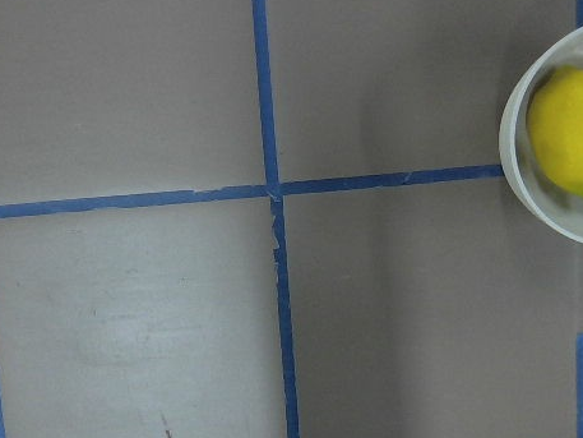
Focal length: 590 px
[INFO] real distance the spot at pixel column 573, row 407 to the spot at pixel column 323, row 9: 14.9 in
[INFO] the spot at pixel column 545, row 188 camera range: 18.7 in
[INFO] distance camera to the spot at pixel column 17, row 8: 17.2 in
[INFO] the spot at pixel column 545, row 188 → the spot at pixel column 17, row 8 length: 16.7 in
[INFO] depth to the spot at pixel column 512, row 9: 18.4 in
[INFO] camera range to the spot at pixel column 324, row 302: 18.7 in
